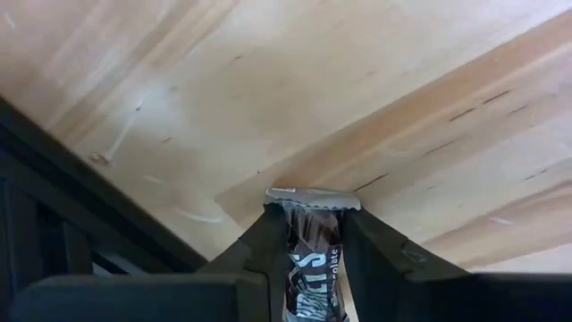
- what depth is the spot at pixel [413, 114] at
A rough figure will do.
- 9 centimeters
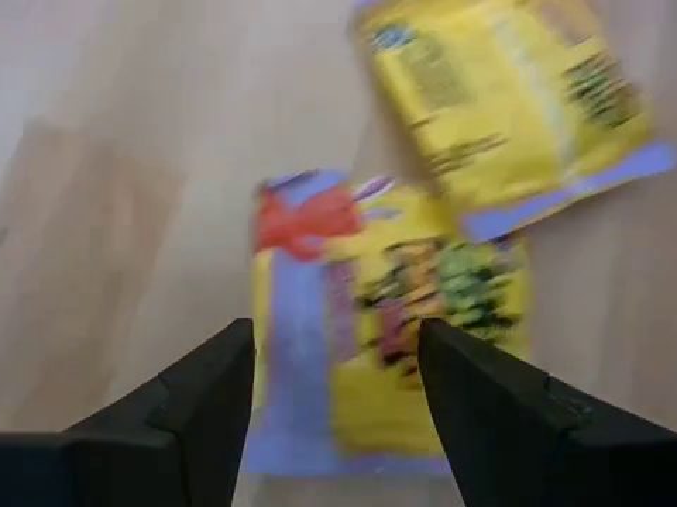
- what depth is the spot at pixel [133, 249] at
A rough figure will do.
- 12 centimeters
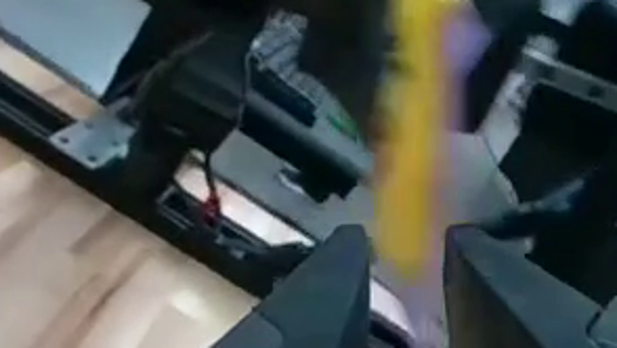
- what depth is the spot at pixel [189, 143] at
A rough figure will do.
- 63 centimeters
